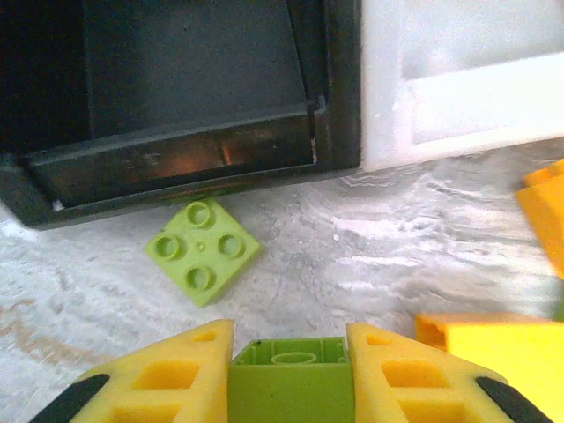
[INFO] measured depth of the lime green lego seen at 286,381 (centimeters): 6.9
[INFO] the spot at pixel 277,216 vs the spot at pixel 337,166 depth delta (centimeters): 3.1
[INFO] depth of the black container seen at 176,167 (centimeters): 11.4
[INFO] estimated 3D distance, the spot at pixel 221,63 to the black container seen at 176,167 (centimeters): 6.9
[INFO] viewer distance to the spot at pixel 221,63 (centimeters): 15.7
[INFO] nearer the camera, the spot at pixel 492,343 or the spot at pixel 85,225: spot at pixel 492,343
[INFO] direct distance the lime green lego seen at 286,381–the spot at pixel 492,343 (centimeters): 7.3
[INFO] spatial distance the spot at pixel 467,201 to the spot at pixel 337,166 (centimeters): 6.5
